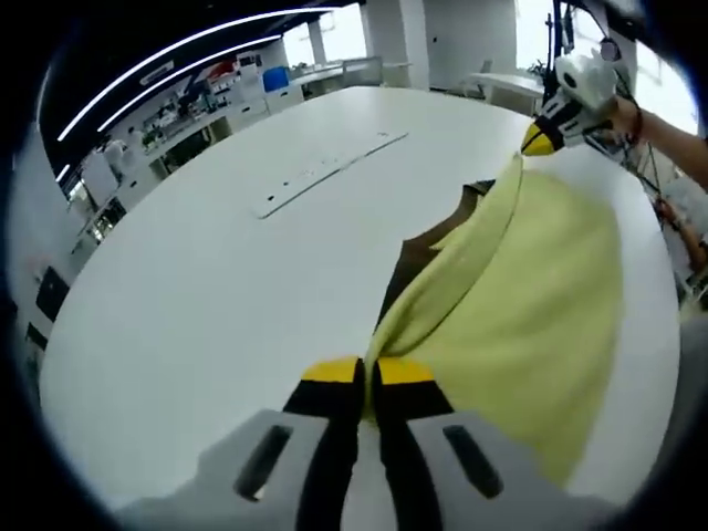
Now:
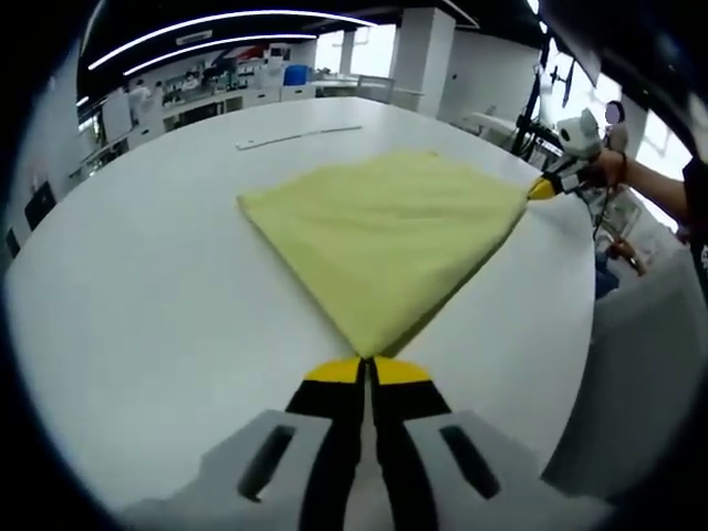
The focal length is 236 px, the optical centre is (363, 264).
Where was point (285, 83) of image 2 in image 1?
[267, 89]
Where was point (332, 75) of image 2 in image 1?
[310, 68]
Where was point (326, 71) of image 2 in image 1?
[303, 65]
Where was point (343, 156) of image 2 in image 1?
[434, 206]
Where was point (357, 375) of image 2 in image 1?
on the gripper
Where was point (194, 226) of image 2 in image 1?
hidden
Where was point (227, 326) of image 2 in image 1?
out of view
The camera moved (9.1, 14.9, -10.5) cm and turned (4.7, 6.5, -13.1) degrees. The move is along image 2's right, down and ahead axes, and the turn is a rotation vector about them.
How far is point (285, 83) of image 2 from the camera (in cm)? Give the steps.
Same point in image 1: (267, 89)
Lens distortion: too large to triangulate
Depth ≈ 187.2 cm
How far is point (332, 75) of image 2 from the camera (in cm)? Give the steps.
Same point in image 1: (310, 68)
Lens distortion: too large to triangulate
Depth ≈ 402.5 cm
